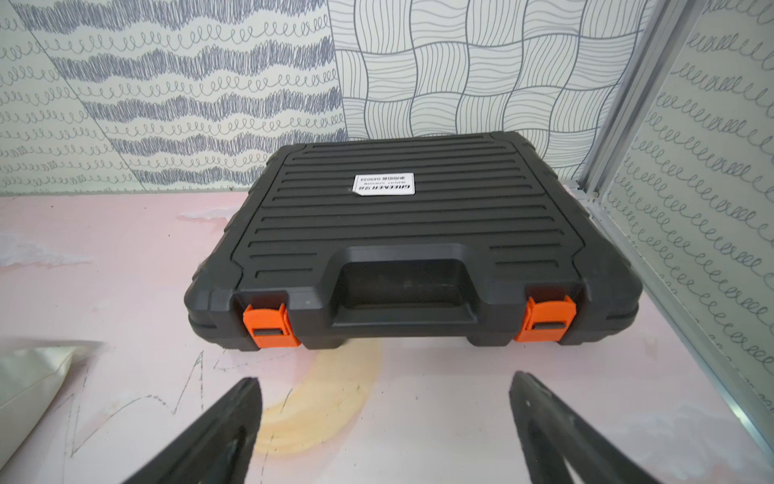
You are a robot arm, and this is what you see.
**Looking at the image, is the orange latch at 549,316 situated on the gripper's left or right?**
Right, I think.

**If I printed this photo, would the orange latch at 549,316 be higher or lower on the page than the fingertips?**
The orange latch at 549,316 is higher in the photo.

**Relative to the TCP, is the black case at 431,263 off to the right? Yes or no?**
yes

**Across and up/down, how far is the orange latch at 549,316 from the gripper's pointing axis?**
It's 12.5 centimeters right and 5.5 centimeters down.

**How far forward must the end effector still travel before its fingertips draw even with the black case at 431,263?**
That'd be 14.1 centimeters.

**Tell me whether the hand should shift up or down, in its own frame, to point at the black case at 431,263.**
It's down in the gripper's frame.

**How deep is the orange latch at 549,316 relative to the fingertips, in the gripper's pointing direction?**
Still 9.7 centimeters.

